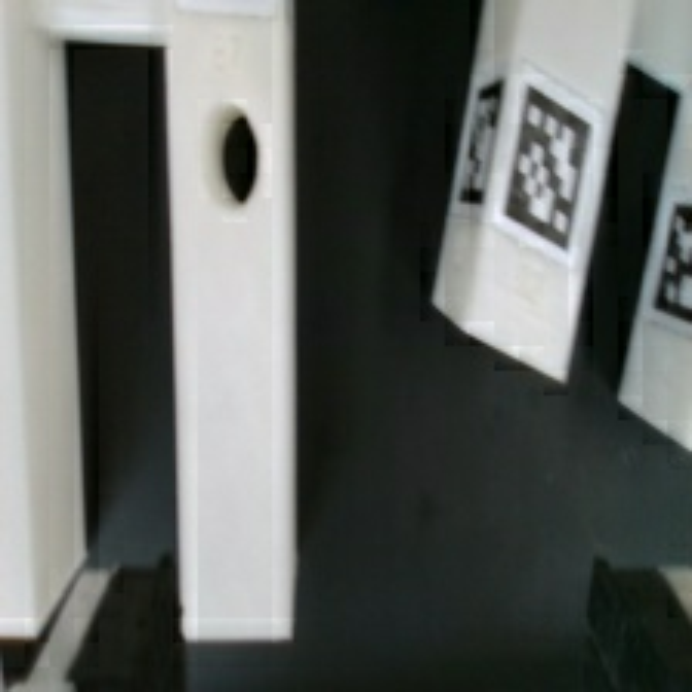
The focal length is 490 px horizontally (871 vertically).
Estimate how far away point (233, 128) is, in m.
0.154
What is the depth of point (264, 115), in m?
0.128
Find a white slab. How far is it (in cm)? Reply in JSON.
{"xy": [514, 288], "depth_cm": 13.5}
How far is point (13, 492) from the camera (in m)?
0.129
